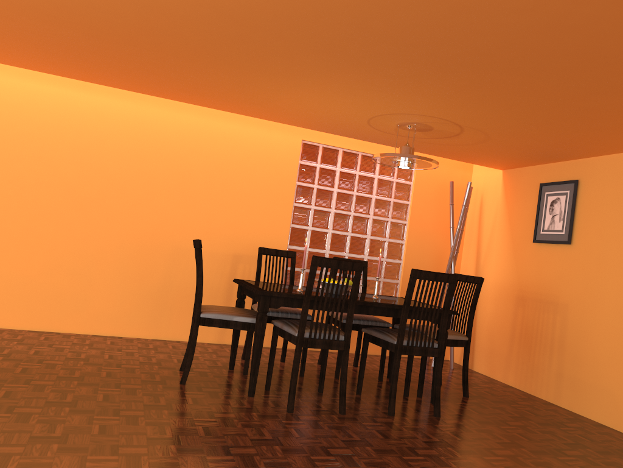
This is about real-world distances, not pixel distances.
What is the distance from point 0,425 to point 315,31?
1.98 meters

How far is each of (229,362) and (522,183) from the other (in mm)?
2670

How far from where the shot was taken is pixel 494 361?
14.3 ft

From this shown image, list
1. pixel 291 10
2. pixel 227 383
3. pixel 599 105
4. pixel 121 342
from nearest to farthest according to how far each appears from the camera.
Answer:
1. pixel 291 10
2. pixel 599 105
3. pixel 227 383
4. pixel 121 342

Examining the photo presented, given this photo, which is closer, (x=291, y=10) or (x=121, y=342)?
(x=291, y=10)

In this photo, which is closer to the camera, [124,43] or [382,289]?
[124,43]

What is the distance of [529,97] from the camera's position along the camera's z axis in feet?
8.71

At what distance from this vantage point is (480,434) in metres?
2.78

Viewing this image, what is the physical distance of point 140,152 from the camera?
4029mm

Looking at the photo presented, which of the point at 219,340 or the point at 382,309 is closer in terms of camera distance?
the point at 382,309

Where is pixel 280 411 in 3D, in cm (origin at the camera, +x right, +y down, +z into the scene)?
(-16, 89, 272)

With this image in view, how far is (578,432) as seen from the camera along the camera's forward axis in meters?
3.07

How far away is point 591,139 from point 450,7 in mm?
1879

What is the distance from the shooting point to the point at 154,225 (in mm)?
4073

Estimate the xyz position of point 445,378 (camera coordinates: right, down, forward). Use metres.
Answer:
(1.01, 1.09, 4.08)

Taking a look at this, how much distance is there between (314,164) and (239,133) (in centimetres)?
68

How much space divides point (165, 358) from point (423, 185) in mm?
2656

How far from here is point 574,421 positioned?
3.32m

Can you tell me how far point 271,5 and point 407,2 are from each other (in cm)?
51

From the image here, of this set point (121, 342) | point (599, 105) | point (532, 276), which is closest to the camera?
point (599, 105)

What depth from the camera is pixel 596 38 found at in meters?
1.94

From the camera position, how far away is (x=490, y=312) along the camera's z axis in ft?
14.7

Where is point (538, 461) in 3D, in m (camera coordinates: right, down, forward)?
(1.05, 1.05, 2.49)
